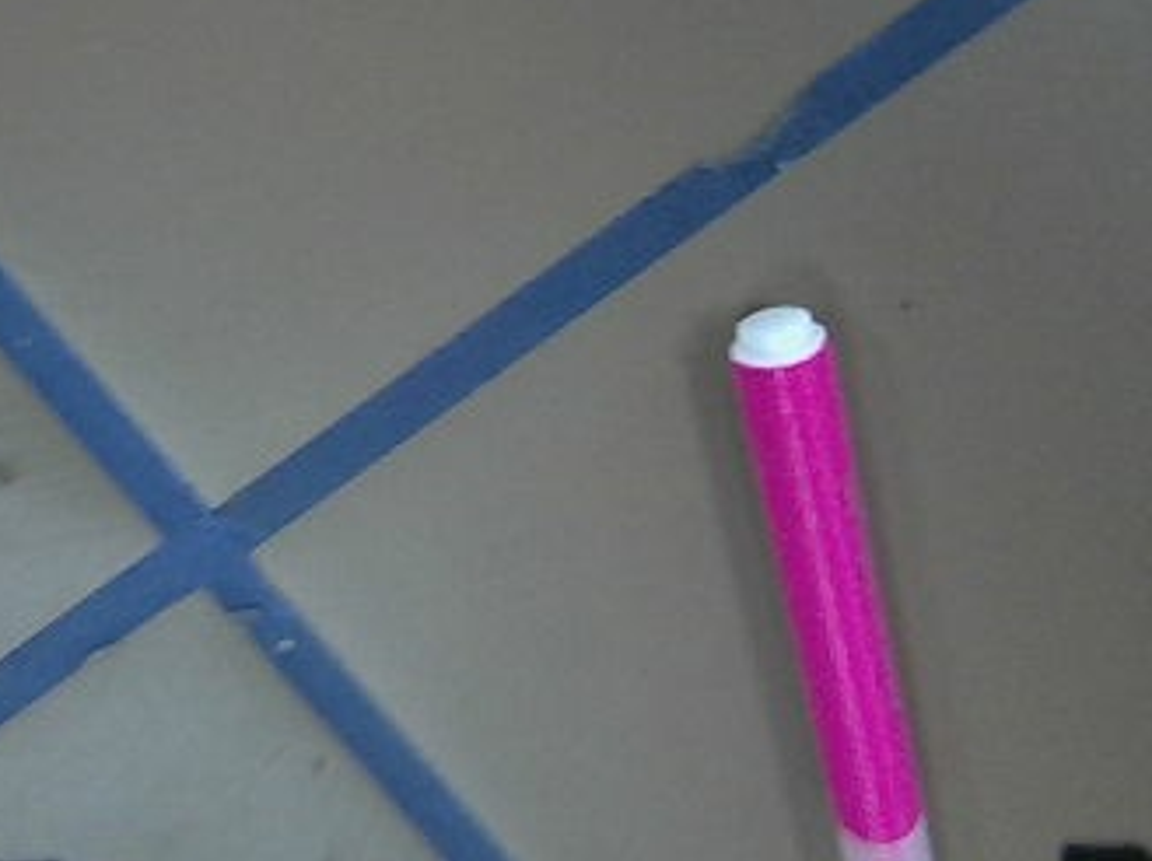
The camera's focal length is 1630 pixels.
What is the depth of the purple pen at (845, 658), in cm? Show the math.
True span: about 1.5 cm
Endpoints: (802, 668), (891, 649)
Span in the image = sqrt((891 - 802)^2 + (668 - 649)^2) = 91 px
Distance = focal length * true span / span in the image = 1630 * 1.5 / 91 = 26.9 cm
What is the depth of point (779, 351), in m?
0.259
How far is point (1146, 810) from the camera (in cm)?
29.7
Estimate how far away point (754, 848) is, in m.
0.299
